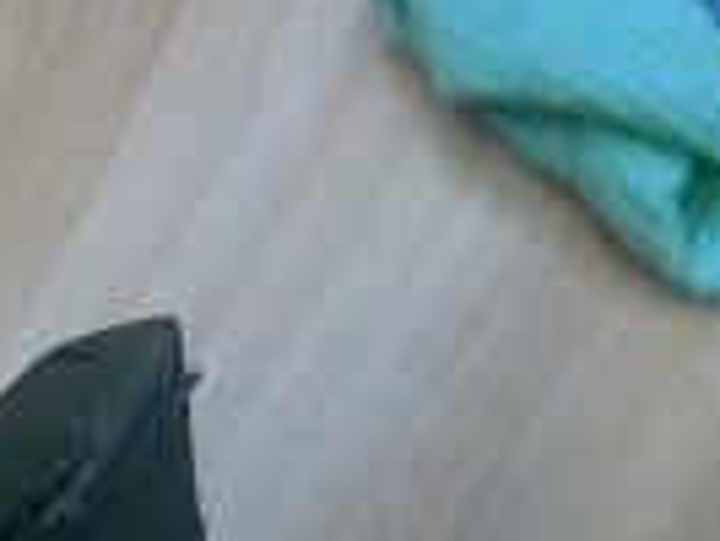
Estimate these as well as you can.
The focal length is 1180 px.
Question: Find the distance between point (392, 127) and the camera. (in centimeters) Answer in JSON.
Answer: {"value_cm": 16.8}

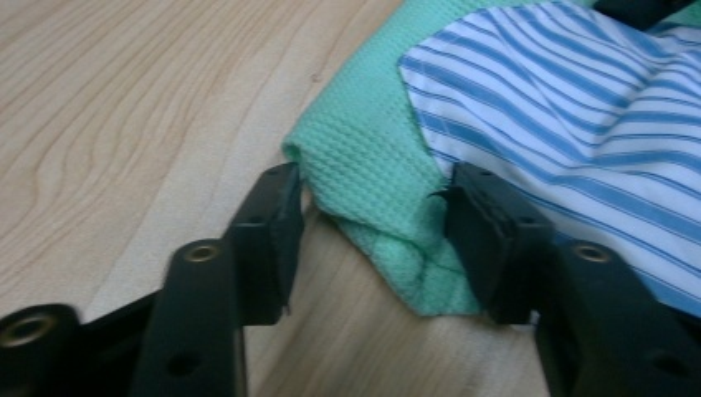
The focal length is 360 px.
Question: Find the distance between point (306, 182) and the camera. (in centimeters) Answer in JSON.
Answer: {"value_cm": 10.0}

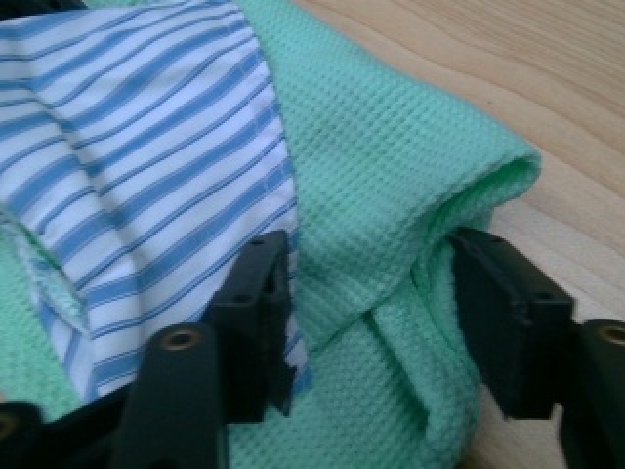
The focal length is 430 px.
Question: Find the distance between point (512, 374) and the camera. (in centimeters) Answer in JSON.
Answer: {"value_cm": 6.6}

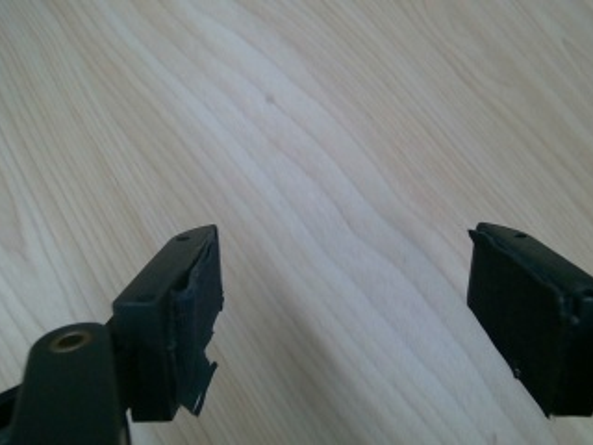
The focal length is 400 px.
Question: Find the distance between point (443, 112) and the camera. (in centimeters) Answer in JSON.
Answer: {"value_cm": 19.9}

